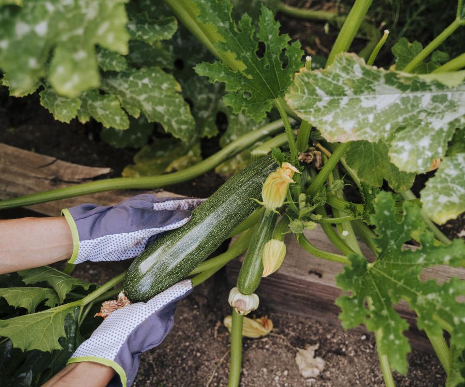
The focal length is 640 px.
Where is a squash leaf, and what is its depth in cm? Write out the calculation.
Position in the image: (53, 279)
Edges: (18, 272), (87, 288)
Size in the image = sqrt((87 - 18)^2 + (288 - 272)^2) = 71 px
True size ≈ 10.7 cm
Distance = focal length * true size / size in the image = 640 * 10.7 / 71 = 96.5 cm
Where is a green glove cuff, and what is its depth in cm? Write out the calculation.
Position in the image: (72, 234)
Edges: (67, 208), (73, 262)
Size in the image = sqrt((73 - 67)^2 + (262 - 208)^2) = 54 px
True size ≈ 8.1 cm
Distance = focal length * true size / size in the image = 640 * 8.1 / 54 = 96.0 cm
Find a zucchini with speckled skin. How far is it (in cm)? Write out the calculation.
Position in the image: (196, 234)
Edges: (128, 296), (275, 163)
Size in the image = sqrt((275 - 128)^2 + (296 - 163)^2) = 198 px
True size ≈ 29.7 cm
Distance = focal length * true size / size in the image = 640 * 29.7 / 198 = 96.0 cm
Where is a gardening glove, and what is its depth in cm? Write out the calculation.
Position in the image: (123, 225)
Edges: (73, 240), (204, 199)
Size in the image = sqrt((204 - 73)^2 + (240 - 199)^2) = 137 px
True size ≈ 20.6 cm
Distance = focal length * true size / size in the image = 640 * 20.6 / 137 = 96.2 cm
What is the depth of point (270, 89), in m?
0.892
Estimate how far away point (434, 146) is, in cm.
79.3
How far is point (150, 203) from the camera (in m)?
1.012
